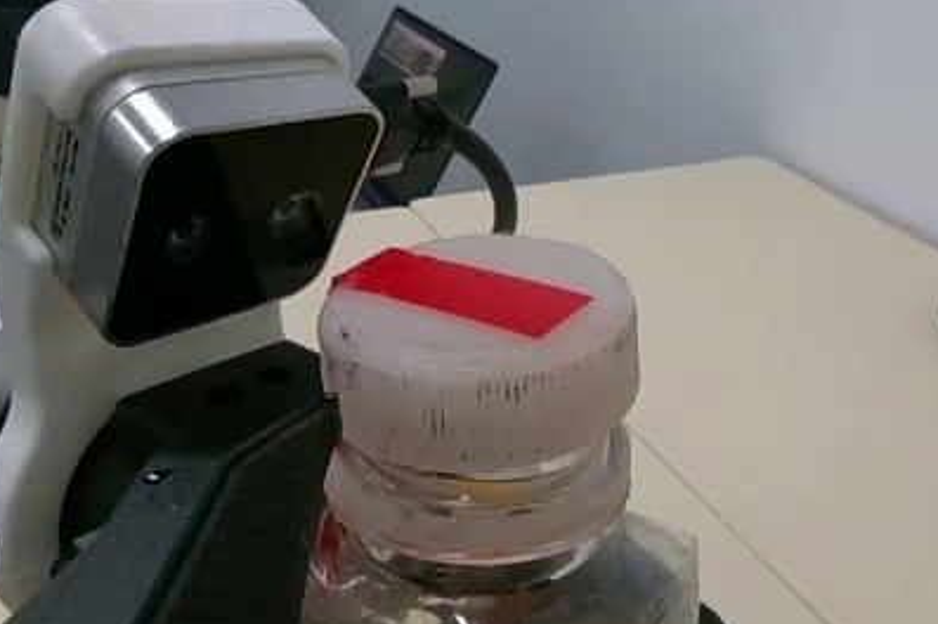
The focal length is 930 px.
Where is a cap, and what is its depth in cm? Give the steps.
Position in the image: (478, 351)
Edges: (324, 366), (637, 342)
Span in pixels = sqrt((637 - 324)^2 + (366 - 342)^2) = 314 px
True span ≈ 4.0 cm
Distance = focal length * true span / span in pixels = 930 * 4.0 / 314 = 11.8 cm
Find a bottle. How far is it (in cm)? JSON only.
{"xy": [487, 568], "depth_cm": 11.6}
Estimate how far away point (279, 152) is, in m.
0.128
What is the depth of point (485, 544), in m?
0.113
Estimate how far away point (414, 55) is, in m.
1.083
